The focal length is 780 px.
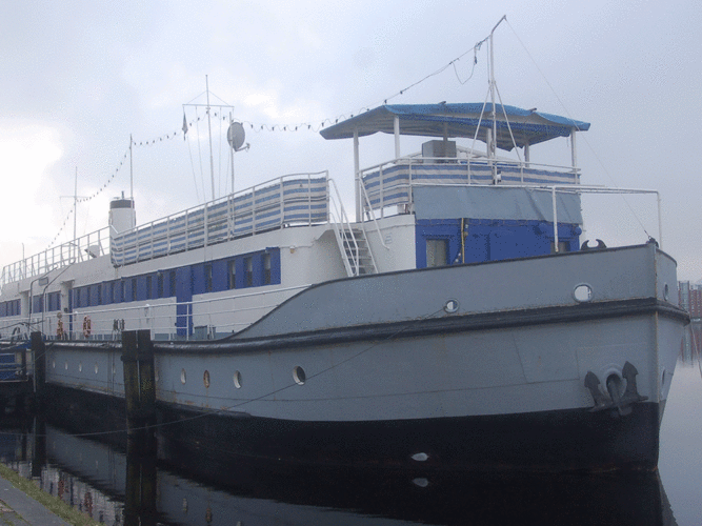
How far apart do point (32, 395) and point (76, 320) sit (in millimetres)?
2428

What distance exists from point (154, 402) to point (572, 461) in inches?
331

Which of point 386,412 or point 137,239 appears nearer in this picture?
point 386,412

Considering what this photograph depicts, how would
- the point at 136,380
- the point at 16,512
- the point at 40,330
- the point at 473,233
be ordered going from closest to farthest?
the point at 16,512 < the point at 473,233 < the point at 136,380 < the point at 40,330

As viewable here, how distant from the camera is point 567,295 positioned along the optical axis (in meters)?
9.72

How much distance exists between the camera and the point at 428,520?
32.4 ft

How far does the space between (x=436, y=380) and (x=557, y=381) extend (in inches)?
61.1

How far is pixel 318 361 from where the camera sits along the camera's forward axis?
36.7ft

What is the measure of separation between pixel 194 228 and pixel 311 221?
4.27 metres

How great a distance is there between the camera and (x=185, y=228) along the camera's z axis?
17.0 meters

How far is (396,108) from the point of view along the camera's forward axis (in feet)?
43.7

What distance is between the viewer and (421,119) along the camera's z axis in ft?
45.6

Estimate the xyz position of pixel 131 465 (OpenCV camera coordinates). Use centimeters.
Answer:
(-405, 373, 1438)

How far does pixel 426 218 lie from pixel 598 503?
15.8 ft

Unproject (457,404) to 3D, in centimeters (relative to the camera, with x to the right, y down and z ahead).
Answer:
(139, 186, 1028)

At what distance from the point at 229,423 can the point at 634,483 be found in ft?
20.6

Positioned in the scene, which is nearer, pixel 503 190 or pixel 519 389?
pixel 519 389

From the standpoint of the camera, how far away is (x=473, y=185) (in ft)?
41.4

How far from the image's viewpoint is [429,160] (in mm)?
13890

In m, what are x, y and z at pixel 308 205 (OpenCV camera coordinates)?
(-0.72, -0.99, 13.43)

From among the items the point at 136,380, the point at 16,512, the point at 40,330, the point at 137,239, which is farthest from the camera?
the point at 40,330

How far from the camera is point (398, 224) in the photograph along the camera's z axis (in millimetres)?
12399

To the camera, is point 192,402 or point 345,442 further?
point 192,402
